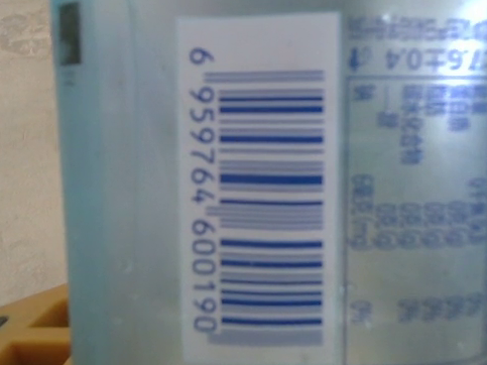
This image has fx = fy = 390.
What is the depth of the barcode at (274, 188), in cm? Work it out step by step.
Actual size: about 2.1 cm
Edge pixels: (178, 188), (340, 188)
Apparent size = 340 - 178 = 162 px
Distance = focal length * actual size / apparent size = 390 * 2.1 / 162 = 5.1 cm
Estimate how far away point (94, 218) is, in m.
0.051
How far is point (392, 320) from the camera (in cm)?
5.0
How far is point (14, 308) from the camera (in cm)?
6.9
